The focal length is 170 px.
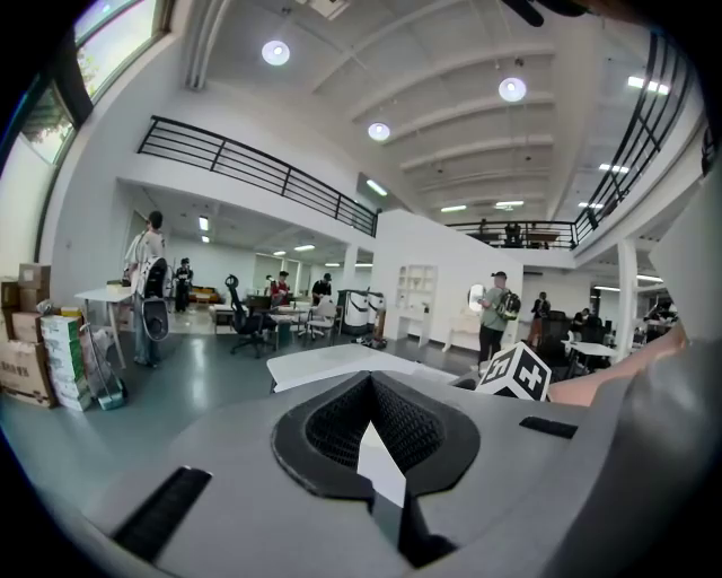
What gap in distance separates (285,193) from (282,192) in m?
0.11

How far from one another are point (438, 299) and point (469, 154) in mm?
4857

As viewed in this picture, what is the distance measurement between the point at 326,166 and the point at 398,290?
3.72 m

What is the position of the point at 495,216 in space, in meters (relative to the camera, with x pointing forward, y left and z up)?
(6.079, -5.656, 3.196)

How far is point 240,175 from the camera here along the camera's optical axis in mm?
2448

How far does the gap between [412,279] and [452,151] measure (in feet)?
14.38

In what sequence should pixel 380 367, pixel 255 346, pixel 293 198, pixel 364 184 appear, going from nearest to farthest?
pixel 380 367 < pixel 255 346 < pixel 293 198 < pixel 364 184

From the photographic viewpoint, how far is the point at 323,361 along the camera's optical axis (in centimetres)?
82.4

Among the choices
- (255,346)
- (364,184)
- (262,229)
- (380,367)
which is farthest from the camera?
(364,184)

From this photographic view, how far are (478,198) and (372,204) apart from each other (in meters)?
4.39

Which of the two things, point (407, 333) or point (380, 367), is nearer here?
point (380, 367)

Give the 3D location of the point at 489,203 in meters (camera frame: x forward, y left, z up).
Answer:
(5.866, -5.189, 3.618)

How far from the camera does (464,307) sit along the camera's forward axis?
133.31 inches

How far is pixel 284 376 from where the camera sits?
617 mm

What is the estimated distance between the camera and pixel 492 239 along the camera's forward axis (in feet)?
13.90

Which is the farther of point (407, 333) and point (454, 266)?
point (407, 333)

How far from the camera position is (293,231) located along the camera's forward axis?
13.283 feet

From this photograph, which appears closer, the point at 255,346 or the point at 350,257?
the point at 255,346

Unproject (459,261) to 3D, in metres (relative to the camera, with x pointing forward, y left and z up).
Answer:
(3.512, -2.086, 0.624)

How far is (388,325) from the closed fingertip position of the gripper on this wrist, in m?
4.07

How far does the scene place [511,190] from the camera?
4873 mm

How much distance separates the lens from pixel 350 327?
3.82 metres

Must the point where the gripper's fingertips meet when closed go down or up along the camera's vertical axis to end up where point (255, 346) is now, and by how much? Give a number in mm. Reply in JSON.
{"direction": "down", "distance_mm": 779}

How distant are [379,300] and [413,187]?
5.13 metres

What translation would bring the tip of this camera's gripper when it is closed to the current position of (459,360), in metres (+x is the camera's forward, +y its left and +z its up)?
(2.691, -1.722, -1.269)

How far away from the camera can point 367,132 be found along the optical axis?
4.20 metres

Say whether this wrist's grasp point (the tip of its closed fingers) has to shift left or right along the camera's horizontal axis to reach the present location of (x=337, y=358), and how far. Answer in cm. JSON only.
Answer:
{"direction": "left", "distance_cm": 16.4}
